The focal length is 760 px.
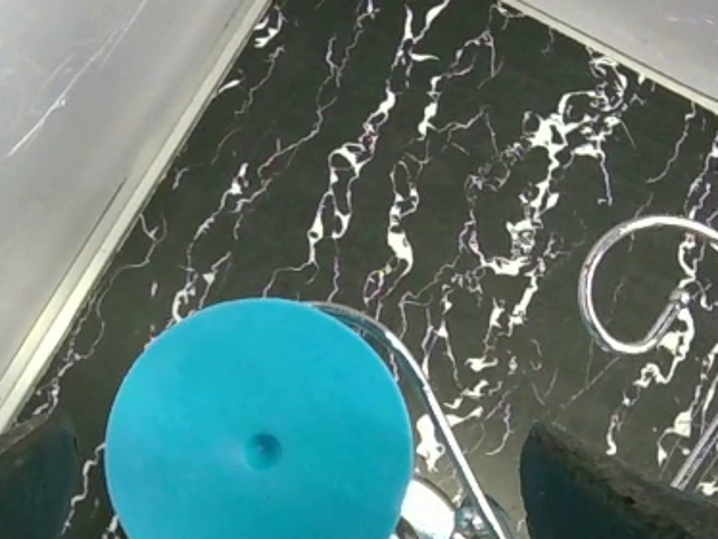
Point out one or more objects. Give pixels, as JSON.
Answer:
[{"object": "blue wine glass", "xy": [260, 445]}]

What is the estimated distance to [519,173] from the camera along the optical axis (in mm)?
595

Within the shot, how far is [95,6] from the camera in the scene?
403 mm

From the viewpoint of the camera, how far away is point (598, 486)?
0.356 ft

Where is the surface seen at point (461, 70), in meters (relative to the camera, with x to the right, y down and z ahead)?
(0.080, -0.156, 0.614)

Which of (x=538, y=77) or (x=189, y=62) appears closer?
(x=189, y=62)

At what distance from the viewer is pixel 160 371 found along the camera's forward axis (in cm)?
18.0

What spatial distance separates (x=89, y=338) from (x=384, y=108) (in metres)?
0.280

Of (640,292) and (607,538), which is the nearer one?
(607,538)

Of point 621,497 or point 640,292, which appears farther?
point 640,292

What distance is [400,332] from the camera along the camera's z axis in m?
0.541

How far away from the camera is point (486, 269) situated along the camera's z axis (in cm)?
56.6

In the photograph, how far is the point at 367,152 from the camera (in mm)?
578

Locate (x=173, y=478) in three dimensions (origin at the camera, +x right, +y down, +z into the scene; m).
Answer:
(-0.045, 0.051, 0.176)

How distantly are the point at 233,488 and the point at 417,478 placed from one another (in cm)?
34.1

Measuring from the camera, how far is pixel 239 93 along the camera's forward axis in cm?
57.5

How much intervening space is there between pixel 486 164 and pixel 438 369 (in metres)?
0.166

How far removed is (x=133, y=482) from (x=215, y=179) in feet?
1.306
